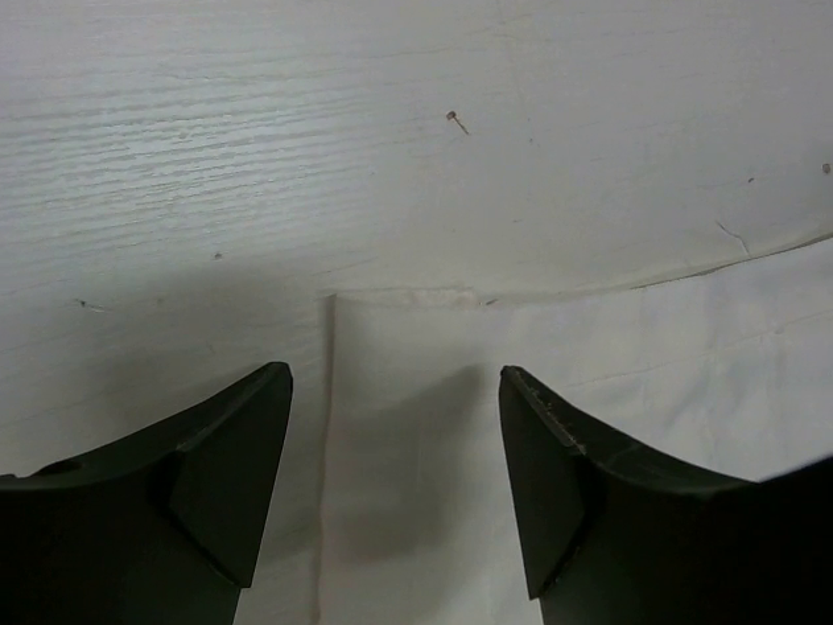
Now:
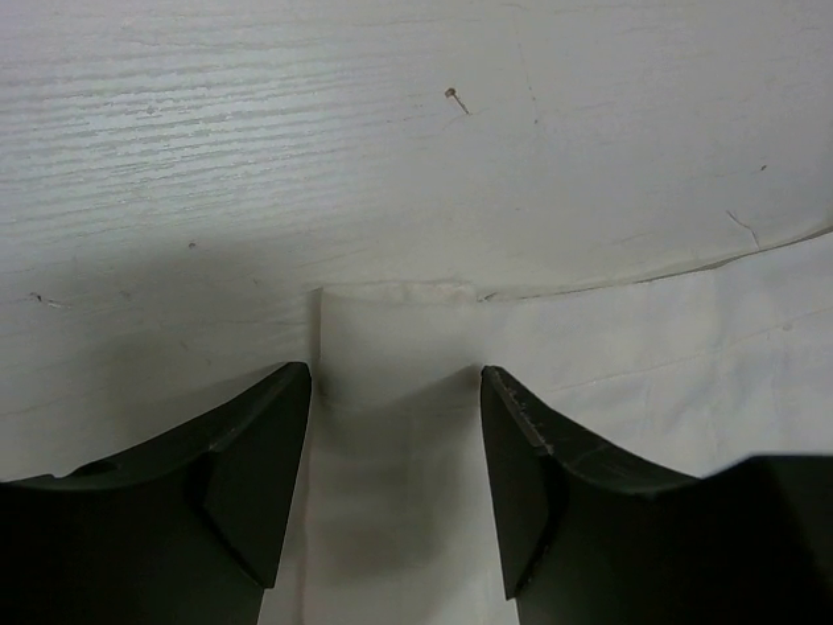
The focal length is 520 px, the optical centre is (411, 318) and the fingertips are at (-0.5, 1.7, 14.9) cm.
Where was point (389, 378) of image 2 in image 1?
[399, 377]
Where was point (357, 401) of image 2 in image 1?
[368, 399]
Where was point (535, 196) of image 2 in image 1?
[532, 208]
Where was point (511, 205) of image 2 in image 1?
[510, 217]
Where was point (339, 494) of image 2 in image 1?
[353, 488]
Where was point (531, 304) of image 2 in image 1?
[532, 308]
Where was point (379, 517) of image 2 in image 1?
[390, 510]
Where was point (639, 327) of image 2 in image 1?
[636, 329]
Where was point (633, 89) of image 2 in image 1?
[623, 108]
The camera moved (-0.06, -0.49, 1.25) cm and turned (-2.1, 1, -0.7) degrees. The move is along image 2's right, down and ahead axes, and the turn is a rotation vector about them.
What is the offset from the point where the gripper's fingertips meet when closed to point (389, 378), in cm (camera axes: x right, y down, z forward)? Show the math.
Same point in image 1: (399, 377)
Lens distortion: small
Without the rotation = (399, 377) rotated by (2.1, -1, 0.7) degrees = (389, 358)
Shift in y = 358 − 378 = -20 px
Pixels from centre = 358 − 318 = 40 px
Depth = (focal length × move down − pixels from centre × move ahead) / shift = (520 × (-0.49) − 40 × 1.25) / (-20) = (-254.8 − 50) / (-20) = -304.8 / (-20) = 15.2 cm
Right of the camera = (x − centre x) × depth / focal length = (389 − 411) × 15.2 / 520 = -0.6 cm
Down from the camera = (y − centre y) × depth / focal length = (378 − 318) × 15.2 / 520 = 1.8 cm
From the fingertips = (right, down, depth) − fingertips = (-0.6, 1.8, 15.2) − (-0.5, 1.7, 14.9) = (-0.1, 0.1, 0.3) cm
Between the fingers? yes
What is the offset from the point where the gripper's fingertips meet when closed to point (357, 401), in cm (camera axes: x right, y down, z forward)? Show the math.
Same point in image 1: (368, 399)
Lens distortion: small
Without the rotation = (368, 399) rotated by (2.1, -1, 0.7) degrees = (358, 379)
Shift in y = 379 − 401 = -22 px
Pixels from centre = 379 − 318 = 61 px
Depth = (focal length × move down − pixels from centre × move ahead) / shift = (520 × (-0.49) − 61 × 1.25) / (-22) = (-254.8 − 76.25) / (-22) = -331.05 / (-22) = 15.0 cm
Right of the camera = (x − centre x) × depth / focal length = (357 − 411) × 15.0 / 520 = -1.6 cm
Down from the camera = (y − centre y) × depth / focal length = (401 − 318) × 15.0 / 520 = 2.4 cm
From the fingertips = (right, down, depth) − fingertips = (-1.6, 2.4, 15.0) − (-0.5, 1.7, 14.9) = (-1.1, 0.7, 0.1) cm
Between the fingers? yes
